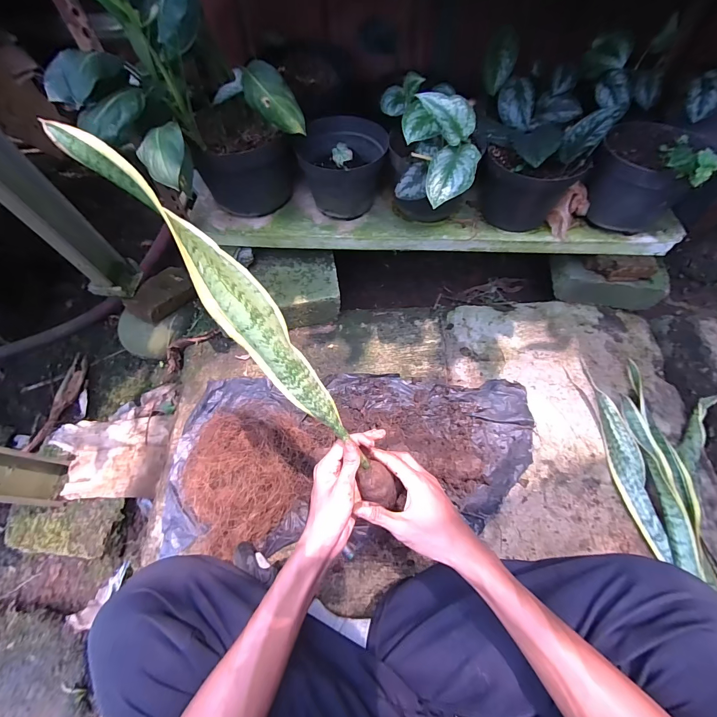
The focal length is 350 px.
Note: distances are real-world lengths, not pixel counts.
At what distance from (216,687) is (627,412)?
73.2cm

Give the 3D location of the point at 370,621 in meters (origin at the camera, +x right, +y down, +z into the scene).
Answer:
(0.016, 0.356, 0.470)

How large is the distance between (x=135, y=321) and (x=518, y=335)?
2.794ft

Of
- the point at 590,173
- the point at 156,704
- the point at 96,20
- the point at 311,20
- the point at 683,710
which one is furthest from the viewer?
the point at 311,20

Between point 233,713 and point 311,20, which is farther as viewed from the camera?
point 311,20

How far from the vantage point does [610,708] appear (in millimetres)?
268

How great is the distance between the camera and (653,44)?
63.6 centimetres

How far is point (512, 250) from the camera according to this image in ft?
2.32

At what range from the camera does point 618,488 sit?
60.1 cm

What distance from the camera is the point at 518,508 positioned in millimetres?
592

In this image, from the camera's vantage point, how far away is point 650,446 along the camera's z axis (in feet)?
1.99

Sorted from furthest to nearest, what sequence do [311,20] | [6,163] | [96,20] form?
1. [311,20]
2. [6,163]
3. [96,20]

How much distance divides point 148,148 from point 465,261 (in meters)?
0.78

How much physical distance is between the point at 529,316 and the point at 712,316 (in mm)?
410

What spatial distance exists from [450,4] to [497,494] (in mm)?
1042

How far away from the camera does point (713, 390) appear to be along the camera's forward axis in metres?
0.72

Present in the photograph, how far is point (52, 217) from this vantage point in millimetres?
625

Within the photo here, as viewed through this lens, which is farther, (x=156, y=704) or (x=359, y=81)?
(x=359, y=81)

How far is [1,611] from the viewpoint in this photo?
22.47 inches

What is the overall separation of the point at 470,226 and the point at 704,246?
72.5cm

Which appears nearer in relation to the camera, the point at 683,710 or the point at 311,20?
the point at 683,710

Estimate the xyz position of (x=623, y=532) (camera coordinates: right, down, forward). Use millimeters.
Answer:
(435, 286, 570)

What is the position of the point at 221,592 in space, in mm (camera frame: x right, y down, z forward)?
(-155, 265, 394)
